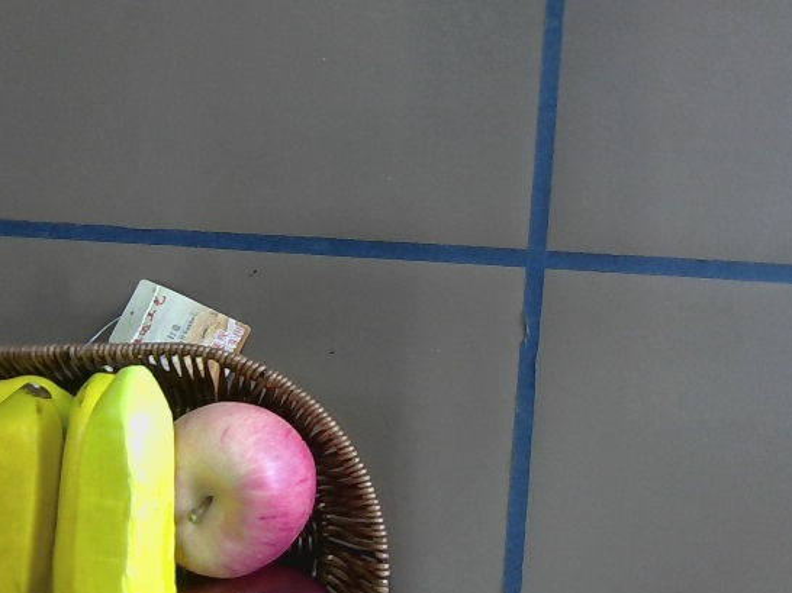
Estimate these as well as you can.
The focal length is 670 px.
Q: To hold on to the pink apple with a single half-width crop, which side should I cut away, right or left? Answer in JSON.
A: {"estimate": "right"}
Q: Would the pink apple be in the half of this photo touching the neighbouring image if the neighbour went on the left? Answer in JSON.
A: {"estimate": "yes"}
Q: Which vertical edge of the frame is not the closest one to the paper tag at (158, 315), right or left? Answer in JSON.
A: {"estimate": "right"}
